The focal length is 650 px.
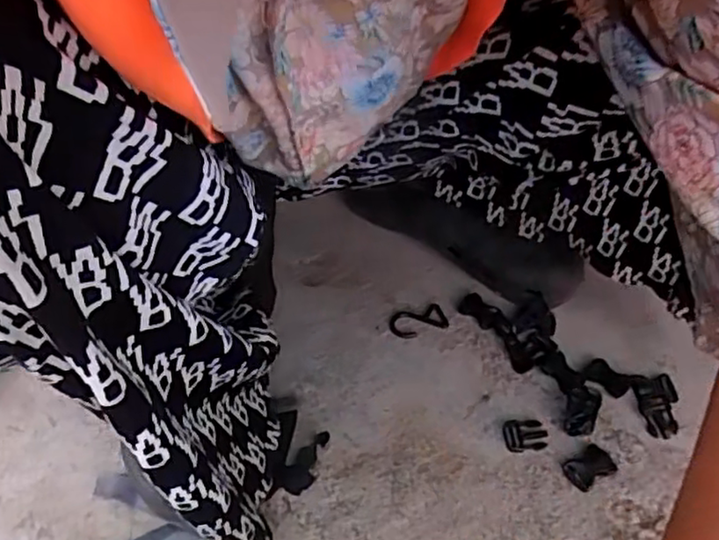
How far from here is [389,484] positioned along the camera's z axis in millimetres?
496

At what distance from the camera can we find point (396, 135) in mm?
431

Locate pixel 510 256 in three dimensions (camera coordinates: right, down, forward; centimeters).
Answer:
(13.3, -1.2, 57.6)

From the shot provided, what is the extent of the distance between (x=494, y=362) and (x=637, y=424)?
4.84 inches

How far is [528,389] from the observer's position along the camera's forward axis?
1.804 feet

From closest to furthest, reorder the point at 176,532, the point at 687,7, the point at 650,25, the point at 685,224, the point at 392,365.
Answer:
the point at 687,7 → the point at 650,25 → the point at 685,224 → the point at 176,532 → the point at 392,365

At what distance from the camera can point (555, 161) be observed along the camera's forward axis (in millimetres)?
394

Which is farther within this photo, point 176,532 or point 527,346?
point 527,346

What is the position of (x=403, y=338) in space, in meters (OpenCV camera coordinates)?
(0.040, 0.061, 0.584)

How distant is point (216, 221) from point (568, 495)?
1.179 ft

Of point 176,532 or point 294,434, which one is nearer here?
point 176,532

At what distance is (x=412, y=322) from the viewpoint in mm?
593

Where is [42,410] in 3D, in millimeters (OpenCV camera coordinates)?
(-266, 118, 549)

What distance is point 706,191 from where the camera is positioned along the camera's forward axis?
236 mm

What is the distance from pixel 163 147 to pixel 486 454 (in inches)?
15.07

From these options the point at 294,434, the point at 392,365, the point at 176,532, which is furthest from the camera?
the point at 392,365

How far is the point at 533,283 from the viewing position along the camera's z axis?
575 millimetres

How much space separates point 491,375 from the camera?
1.841ft

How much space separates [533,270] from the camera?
0.570 metres

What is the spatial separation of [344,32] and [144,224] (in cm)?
11.0

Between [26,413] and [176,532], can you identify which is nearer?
[176,532]

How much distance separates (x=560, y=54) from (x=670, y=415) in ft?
1.097

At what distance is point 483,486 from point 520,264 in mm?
192
